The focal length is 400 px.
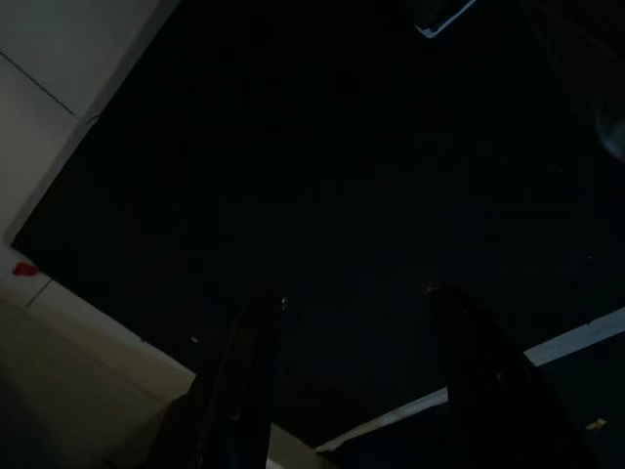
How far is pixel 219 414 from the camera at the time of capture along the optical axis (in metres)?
0.064

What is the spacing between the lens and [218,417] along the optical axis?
0.064 meters

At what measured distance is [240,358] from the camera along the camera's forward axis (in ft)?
0.244

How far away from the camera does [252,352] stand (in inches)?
3.00

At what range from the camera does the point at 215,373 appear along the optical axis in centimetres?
7.1

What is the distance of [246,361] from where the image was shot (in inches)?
2.92

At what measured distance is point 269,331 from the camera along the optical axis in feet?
0.281
